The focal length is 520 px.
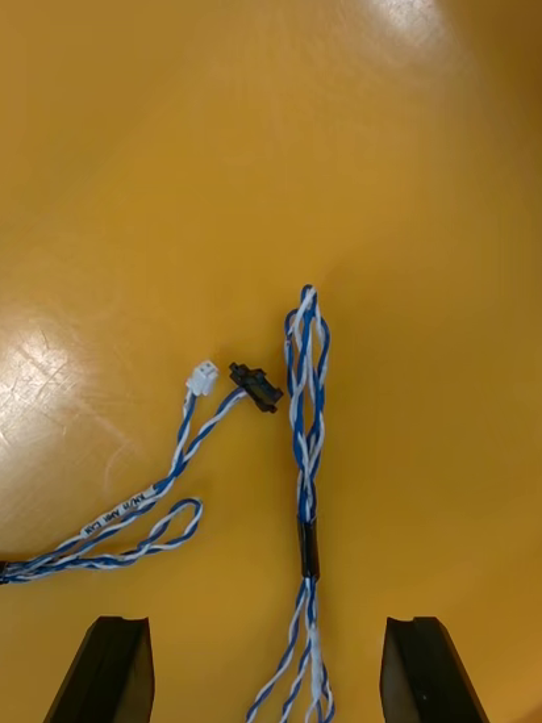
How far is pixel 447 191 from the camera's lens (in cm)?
12.2

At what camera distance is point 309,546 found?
0.448 ft

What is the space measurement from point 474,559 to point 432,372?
0.06m

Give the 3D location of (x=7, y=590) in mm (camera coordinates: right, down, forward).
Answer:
(-74, 64, 141)

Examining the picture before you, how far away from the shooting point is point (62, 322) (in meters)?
0.12

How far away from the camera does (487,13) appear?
0.12m

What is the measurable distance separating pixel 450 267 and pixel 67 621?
141mm

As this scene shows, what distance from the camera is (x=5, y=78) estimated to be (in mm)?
114

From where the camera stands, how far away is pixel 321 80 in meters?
0.12

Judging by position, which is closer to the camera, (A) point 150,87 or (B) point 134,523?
(A) point 150,87

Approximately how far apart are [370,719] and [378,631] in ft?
0.11

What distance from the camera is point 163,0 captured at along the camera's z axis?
112mm

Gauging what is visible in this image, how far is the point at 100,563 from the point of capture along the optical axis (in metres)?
0.14

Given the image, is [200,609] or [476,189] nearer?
[476,189]

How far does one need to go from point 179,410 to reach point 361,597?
74mm

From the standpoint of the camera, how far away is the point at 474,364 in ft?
0.43

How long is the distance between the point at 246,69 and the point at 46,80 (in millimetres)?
44

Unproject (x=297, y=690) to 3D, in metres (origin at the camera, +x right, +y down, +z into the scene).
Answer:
(0.008, 0.098, 0.150)

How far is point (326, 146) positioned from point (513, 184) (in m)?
0.04

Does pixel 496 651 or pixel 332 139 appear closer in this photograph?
pixel 332 139

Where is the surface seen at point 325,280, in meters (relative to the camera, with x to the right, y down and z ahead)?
(0.013, -0.019, 0.125)
